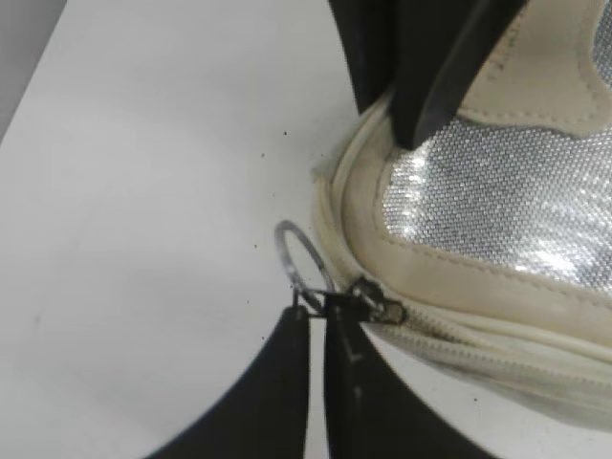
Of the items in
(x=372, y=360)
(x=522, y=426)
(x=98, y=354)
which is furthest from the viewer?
(x=98, y=354)

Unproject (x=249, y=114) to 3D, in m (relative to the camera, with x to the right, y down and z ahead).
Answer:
(-0.034, -0.060, 0.282)

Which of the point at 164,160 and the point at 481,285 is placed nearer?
the point at 481,285

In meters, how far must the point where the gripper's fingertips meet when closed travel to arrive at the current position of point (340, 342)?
0.025

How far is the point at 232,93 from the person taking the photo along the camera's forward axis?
11.32 inches

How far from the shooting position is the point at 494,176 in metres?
0.113

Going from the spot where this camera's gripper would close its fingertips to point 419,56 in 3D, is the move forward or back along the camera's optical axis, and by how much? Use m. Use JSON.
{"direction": "back", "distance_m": 0.025}

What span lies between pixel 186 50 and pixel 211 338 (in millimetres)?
180

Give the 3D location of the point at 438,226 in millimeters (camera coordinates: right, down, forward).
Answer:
(32, 3, 113)

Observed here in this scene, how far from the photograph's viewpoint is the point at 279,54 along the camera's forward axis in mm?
287

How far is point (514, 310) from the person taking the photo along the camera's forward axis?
10.6cm

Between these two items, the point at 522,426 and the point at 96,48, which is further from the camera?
the point at 96,48

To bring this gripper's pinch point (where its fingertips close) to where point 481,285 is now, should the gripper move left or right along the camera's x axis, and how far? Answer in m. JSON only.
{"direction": "right", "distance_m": 0.037}

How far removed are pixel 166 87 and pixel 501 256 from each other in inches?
9.77

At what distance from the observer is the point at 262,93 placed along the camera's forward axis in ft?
0.929

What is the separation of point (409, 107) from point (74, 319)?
0.802ft

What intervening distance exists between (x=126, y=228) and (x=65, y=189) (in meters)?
0.052

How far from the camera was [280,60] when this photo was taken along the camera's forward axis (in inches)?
11.26

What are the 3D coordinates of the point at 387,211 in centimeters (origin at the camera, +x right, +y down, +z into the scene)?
(2.0, -0.1, 11.6)

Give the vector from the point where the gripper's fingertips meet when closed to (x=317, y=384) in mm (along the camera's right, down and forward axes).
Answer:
(3, 51, 118)

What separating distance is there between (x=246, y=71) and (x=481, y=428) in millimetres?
231

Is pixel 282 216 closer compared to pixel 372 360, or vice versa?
pixel 372 360

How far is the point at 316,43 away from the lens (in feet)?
0.930

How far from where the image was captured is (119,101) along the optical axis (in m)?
0.303

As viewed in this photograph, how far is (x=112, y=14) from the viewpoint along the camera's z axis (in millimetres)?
321

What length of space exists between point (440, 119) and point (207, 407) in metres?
0.080

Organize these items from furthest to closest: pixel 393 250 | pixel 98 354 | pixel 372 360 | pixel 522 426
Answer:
pixel 98 354 > pixel 522 426 > pixel 393 250 > pixel 372 360
